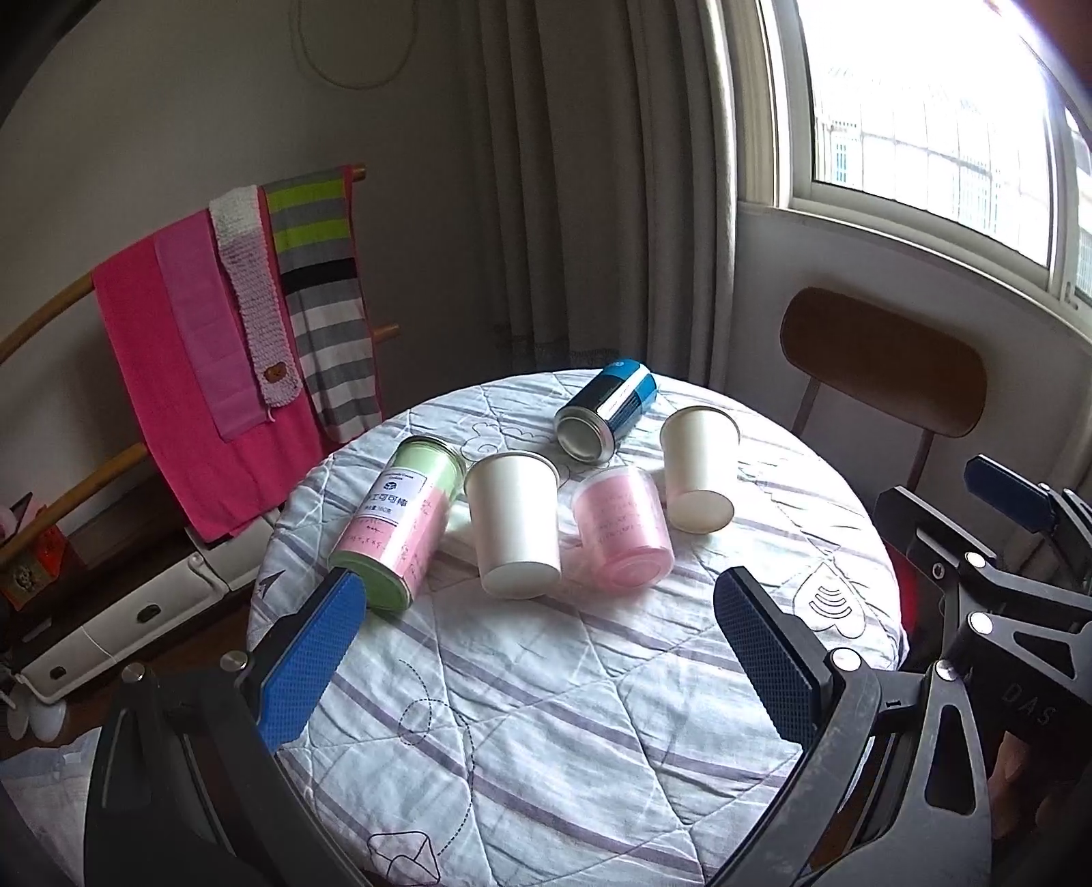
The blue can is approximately 6.0 cm in width.
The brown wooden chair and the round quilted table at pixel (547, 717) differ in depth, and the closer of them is the round quilted table.
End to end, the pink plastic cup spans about 8.4 cm.
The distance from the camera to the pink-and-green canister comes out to 26.6 cm.
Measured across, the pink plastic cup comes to 5.8 cm.
